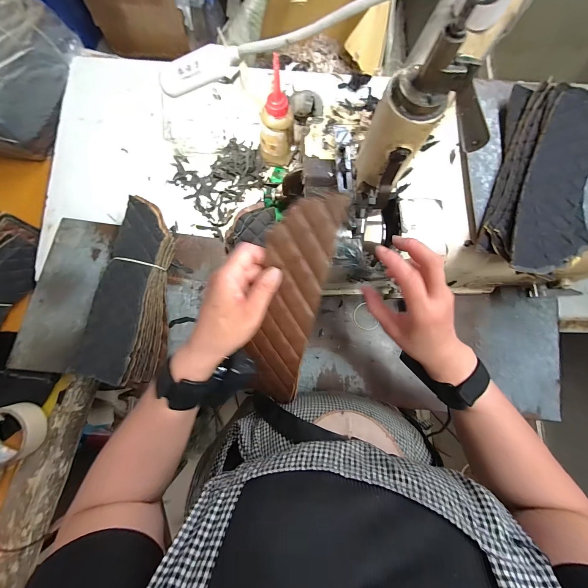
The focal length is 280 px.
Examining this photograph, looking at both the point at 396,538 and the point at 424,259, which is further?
the point at 424,259

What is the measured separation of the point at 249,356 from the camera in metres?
0.33

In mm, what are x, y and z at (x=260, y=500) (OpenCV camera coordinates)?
(-24, 145, 195)

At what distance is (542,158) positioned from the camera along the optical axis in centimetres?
34.8

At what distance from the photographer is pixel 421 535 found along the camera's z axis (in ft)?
0.58

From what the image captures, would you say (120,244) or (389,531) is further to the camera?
(120,244)

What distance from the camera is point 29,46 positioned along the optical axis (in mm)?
463

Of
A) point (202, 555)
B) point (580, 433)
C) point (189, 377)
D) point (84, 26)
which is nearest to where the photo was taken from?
point (202, 555)

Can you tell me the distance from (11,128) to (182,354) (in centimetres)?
55.5

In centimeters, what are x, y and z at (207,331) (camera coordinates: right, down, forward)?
(-7.8, 3.4, 25.1)

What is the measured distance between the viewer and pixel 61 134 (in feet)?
1.65

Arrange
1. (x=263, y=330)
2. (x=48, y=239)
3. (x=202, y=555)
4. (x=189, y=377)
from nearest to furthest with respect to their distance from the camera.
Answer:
(x=202, y=555) < (x=189, y=377) < (x=263, y=330) < (x=48, y=239)

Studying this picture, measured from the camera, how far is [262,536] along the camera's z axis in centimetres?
18.0

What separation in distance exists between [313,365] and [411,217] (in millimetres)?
274

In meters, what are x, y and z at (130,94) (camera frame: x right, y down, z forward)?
(-0.307, -0.375, 0.522)

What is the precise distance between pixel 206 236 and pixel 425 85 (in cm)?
39.1

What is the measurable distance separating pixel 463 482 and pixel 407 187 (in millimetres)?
333

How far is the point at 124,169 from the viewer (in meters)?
0.50

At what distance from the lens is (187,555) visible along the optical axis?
173 mm

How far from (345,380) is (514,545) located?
29.3cm

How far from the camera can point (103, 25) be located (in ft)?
4.03

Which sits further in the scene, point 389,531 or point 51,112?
point 51,112

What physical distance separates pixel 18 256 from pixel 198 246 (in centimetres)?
30.1
